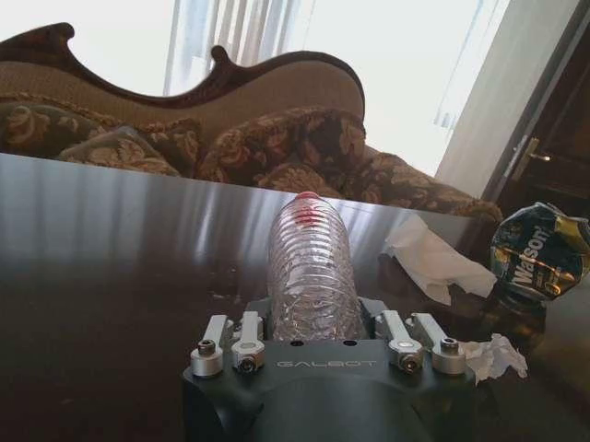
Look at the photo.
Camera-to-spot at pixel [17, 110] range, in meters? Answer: Approx. 1.13 m.
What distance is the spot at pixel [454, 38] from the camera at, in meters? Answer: Approx. 2.64 m.
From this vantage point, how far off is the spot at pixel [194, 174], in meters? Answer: Approx. 1.44 m.
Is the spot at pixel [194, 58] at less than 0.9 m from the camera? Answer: No.
